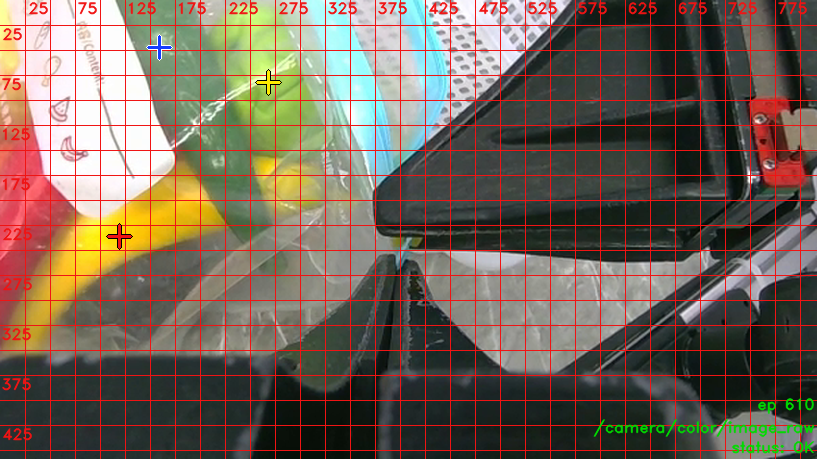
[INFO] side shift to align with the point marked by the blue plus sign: Left: 2.8 inches
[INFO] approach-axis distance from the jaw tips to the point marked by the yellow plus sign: 1.7 inches
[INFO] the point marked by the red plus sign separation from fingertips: 3.2 inches
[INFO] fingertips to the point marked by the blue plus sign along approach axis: 2.1 inches
